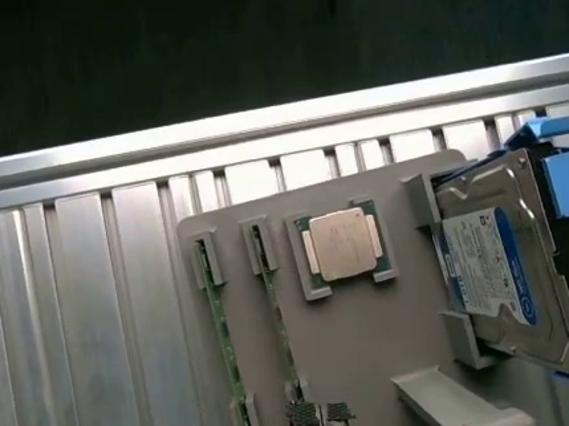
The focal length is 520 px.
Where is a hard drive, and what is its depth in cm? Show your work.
Position in the image: (516, 238)
Endpoints: (500, 152), (553, 368)
Apparent size = sqrt((553 - 500)**2 + (368 - 152)**2) = 222 px
True size ~ 10.2 cm
Depth = focal length * true size / apparent size = 520 * 10.2 / 222 = 23.9 cm
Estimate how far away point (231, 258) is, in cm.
35.5
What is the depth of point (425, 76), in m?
1.273
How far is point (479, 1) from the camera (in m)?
1.309
